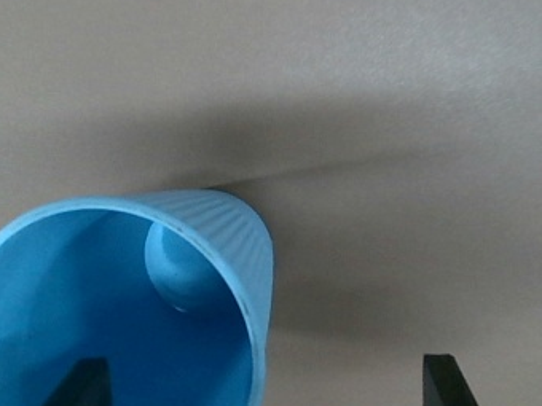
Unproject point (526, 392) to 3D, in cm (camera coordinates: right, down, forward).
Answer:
(10.8, 8.0, 26.0)

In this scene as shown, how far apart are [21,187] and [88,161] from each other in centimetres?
3.3

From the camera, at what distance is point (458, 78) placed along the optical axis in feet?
0.795

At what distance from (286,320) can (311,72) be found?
0.107 meters

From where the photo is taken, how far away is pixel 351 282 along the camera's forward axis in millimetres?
264

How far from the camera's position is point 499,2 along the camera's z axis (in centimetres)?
23.5

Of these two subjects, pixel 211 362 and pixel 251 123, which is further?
pixel 251 123

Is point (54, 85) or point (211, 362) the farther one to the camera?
point (54, 85)

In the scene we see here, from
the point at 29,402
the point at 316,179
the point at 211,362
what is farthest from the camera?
the point at 316,179

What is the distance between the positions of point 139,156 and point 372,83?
0.104m

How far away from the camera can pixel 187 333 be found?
0.840ft

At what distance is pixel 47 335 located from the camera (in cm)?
20.3

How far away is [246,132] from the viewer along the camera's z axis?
25.9cm

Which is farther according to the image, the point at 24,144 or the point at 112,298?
the point at 24,144

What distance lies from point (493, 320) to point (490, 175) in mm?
61

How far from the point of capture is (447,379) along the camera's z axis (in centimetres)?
13.8

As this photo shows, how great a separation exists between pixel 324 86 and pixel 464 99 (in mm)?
57

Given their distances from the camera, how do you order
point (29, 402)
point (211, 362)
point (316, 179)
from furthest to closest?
point (316, 179) → point (211, 362) → point (29, 402)

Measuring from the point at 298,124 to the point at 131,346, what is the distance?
10.7 centimetres

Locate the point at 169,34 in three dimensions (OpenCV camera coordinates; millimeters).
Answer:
(-42, -71, 257)

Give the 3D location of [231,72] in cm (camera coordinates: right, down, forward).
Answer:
(-1.6, -5.5, 25.5)

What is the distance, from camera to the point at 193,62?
0.257 m

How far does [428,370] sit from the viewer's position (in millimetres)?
144
